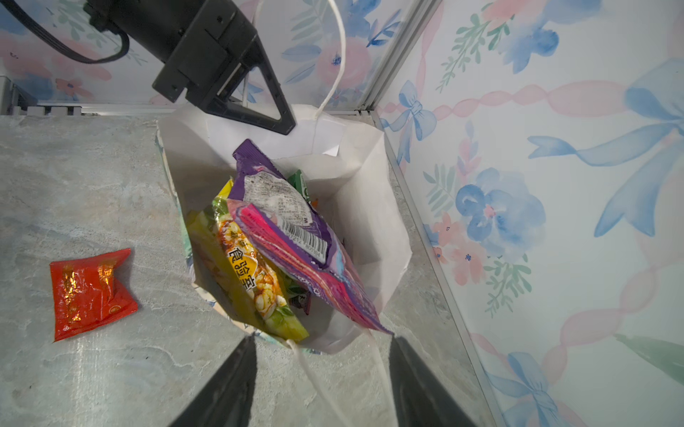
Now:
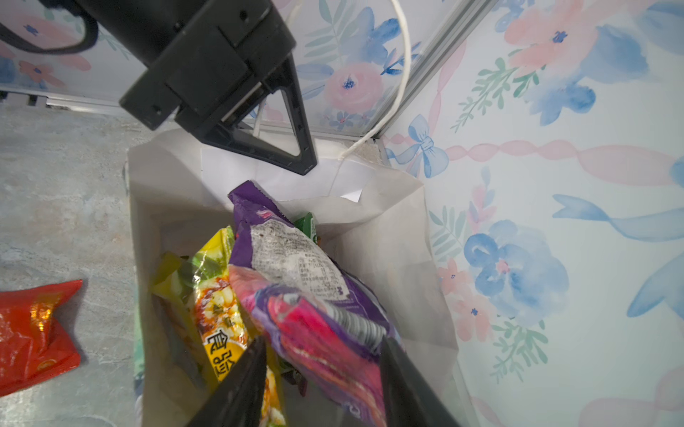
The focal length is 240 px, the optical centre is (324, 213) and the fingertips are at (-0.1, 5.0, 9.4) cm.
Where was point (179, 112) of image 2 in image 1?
[187, 92]
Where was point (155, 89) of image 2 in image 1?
[172, 74]
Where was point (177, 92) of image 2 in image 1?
[186, 74]
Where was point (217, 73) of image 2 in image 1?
[208, 59]
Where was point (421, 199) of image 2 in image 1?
[383, 144]
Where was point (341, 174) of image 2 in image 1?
[318, 132]
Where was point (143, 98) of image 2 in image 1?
[165, 81]
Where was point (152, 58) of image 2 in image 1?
[167, 56]
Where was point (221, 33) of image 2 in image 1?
[207, 32]
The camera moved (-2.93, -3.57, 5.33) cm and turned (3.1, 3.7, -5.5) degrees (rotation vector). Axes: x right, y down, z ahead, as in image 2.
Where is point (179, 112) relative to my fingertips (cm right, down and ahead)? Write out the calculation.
Same point in image 1: (187, 92)
Lens distortion: small, but non-square pixels can throw off triangulation
Depth by eye: about 11.2 cm
Right of the camera: about -6.7 cm
Down from the camera: about -4.5 cm
Offset = (right, down, depth) - fingertips = (-6.7, -4.5, 11.2) - (-0.1, 5.0, 9.4) = (-6.6, -9.5, 1.8) cm
If I closed now, would that point be between the fingertips? no
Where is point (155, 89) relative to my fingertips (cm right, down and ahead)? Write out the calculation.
Same point in image 1: (172, 74)
Lens distortion: small, but non-square pixels can throw off triangulation
Depth by eye: about 8.9 cm
Right of the camera: about -6.2 cm
Down from the camera: about -4.3 cm
Offset = (right, down, depth) - fingertips = (-6.2, -4.3, 8.9) - (-0.1, 5.0, 9.4) = (-6.1, -9.3, -0.5) cm
If I closed now, would that point be between the fingertips? no
